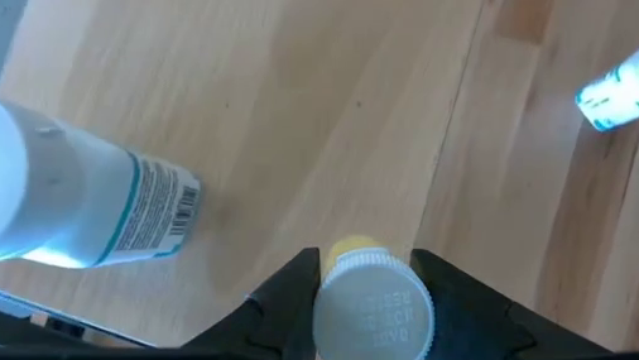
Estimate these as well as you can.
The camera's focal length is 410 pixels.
Pixel x=289, y=85 and the yellow bottle near x=369, y=315 are 11.6 centimetres apart.
Pixel x=577, y=224 and pixel x=263, y=307 are 29.7 centimetres apart.
Pixel x=421, y=339 and pixel x=215, y=154 are 12.1 centimetres apart.
Pixel x=566, y=303 and pixel x=278, y=169 are 24.7 centimetres apart.
Of the yellow bottle near x=369, y=315 and pixel x=577, y=224, the lower depth value goes to the yellow bottle near x=369, y=315.
Along the camera's viewing axis, pixel x=421, y=339 is 7.8 centimetres out.
From the look of it, pixel x=566, y=303 is 28.6 centimetres from the camera.
Looking at pixel x=263, y=307 and pixel x=215, y=154, what sits nearer the lens is pixel x=263, y=307.
